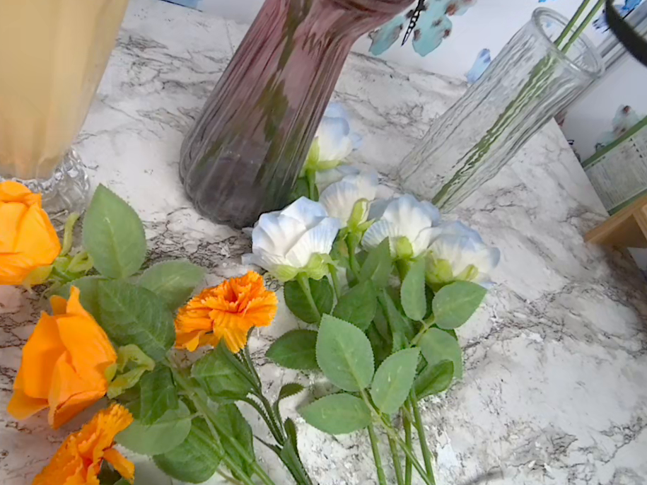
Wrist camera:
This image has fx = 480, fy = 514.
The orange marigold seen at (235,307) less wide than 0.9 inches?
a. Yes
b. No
b. No
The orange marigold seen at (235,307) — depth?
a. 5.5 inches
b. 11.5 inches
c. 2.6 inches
b. 11.5 inches
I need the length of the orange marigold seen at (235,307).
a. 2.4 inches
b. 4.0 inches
a. 2.4 inches
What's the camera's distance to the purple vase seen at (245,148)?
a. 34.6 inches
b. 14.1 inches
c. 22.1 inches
b. 14.1 inches
